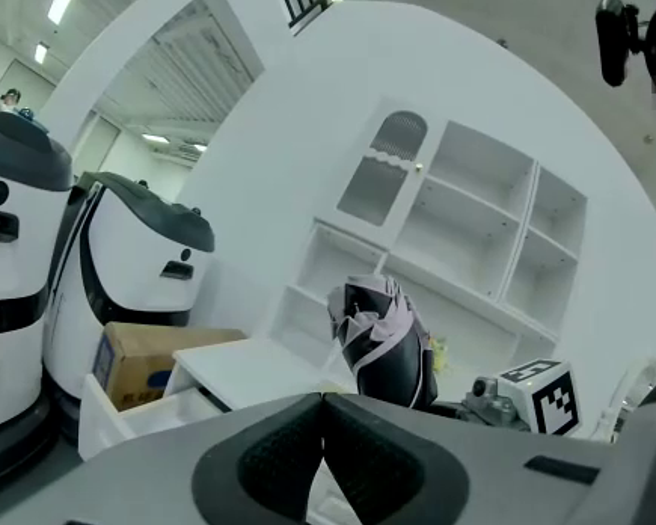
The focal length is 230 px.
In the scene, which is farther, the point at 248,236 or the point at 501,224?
the point at 248,236

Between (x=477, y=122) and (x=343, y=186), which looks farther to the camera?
(x=477, y=122)

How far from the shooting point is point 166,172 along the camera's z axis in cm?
470.5

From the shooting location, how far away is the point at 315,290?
1055mm

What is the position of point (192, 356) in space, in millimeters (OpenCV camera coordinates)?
(-335, 228, 479)

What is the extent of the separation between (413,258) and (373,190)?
37.5cm

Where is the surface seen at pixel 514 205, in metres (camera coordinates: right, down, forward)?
(0.795, -0.257, 0.818)

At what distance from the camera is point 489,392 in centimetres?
18.1

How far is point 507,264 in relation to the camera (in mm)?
688

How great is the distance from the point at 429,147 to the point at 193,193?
4.625 ft

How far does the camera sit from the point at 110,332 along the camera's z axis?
1.521ft

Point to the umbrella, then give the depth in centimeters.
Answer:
(380, 344), 18.7 centimeters

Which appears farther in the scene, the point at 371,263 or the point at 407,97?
the point at 407,97

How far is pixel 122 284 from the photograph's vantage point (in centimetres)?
61.3

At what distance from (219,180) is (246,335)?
99.0 cm

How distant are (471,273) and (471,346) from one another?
322mm

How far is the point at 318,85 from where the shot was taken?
1365 mm

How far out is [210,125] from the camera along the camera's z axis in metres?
3.199
